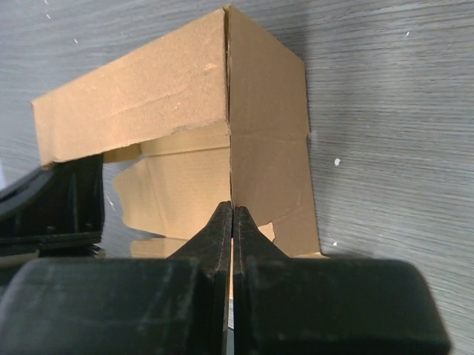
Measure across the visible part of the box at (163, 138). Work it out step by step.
Physical size ~ 19.2 cm
Edges: (39, 149), (308, 127)
Size in the image = sqrt((308 - 39)**2 + (149 - 127)**2) = 270 px
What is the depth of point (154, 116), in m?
0.14
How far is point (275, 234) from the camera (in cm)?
16.9
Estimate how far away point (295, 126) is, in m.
0.18
